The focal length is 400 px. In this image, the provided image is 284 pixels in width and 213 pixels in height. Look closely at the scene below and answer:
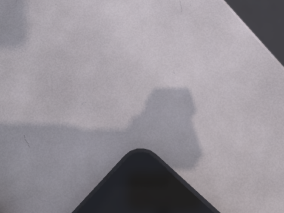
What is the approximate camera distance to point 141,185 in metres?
0.176

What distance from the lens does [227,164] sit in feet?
0.604

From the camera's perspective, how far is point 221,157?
0.185 meters

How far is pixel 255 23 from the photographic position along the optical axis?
1028 millimetres

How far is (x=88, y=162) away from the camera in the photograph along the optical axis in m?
0.188

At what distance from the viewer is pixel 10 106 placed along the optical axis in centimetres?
19.5
